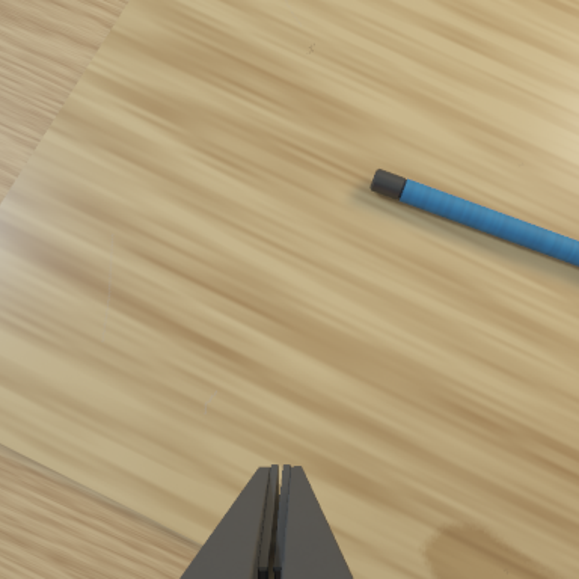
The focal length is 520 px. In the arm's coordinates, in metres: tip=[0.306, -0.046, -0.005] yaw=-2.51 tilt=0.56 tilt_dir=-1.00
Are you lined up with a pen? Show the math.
Pen: pixel (517, 231)
Spot straight below the gripper: (286, 459)
Offset right in the image ≈ 0.087 m
Offset up in the image ≈ 0.083 m
Image right, in the arm's axes = (cos(yaw), sin(yaw)) = (cos(-2.51), sin(-2.51)) = (-0.807, -0.590)
Image up, in the arm's axes = (-sin(yaw), cos(yaw)) = (0.590, -0.807)
Move = offset right * image right + offset up * image up = 0.087 * (-0.807, -0.590) + 0.083 * (0.590, -0.807) = (-0.021, -0.118) m
Target = tip + move = (0.306, -0.046) + (-0.021, -0.118) = (0.285, -0.164) m
Distance to move = sqrt((-0.021)^2 + (-0.118)^2) = 0.120 m
Lined up (within 0.02 m)? 0.120 >= 0.02, so no
